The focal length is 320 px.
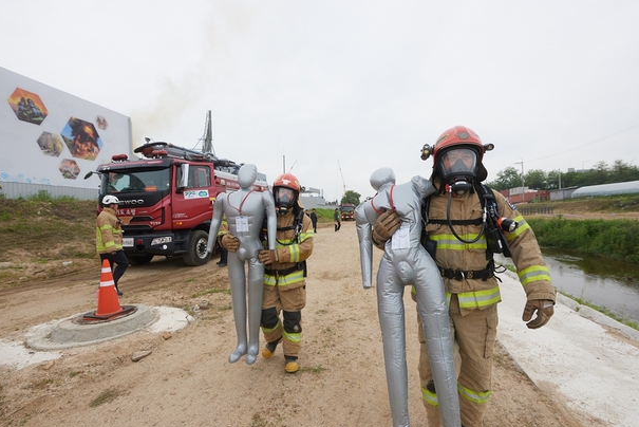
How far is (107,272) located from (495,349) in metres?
5.11

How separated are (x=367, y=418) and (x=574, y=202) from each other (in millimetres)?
40910

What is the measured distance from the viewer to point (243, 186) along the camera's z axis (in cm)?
329

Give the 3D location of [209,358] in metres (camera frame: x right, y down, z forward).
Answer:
(-1.22, 1.61, 3.55)

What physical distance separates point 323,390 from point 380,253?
883 centimetres

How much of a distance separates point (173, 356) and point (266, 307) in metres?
1.35

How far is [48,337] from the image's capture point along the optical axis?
13.2 feet

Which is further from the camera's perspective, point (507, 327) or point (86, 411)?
point (507, 327)

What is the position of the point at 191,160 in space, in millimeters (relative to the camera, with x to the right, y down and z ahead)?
(-3677, -1519, 9330)

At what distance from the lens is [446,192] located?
2197 millimetres

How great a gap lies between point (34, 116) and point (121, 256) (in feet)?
45.8

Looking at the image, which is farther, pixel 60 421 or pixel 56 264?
pixel 56 264

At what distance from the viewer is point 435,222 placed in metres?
2.16

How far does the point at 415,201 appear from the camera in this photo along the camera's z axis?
216cm

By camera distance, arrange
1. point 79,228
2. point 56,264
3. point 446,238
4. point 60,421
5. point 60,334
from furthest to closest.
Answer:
point 79,228
point 56,264
point 60,334
point 60,421
point 446,238

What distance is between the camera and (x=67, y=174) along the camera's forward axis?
16.5 metres

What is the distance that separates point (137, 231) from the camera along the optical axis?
7.78 metres

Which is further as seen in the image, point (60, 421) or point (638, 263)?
point (638, 263)

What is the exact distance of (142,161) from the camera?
8.05 m

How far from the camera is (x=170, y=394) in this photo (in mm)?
2893

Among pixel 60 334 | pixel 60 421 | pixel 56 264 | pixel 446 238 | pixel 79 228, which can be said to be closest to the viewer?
pixel 446 238

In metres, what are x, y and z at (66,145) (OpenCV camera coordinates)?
(-12.89, -3.44, 16.45)

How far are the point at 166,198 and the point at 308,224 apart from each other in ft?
18.2
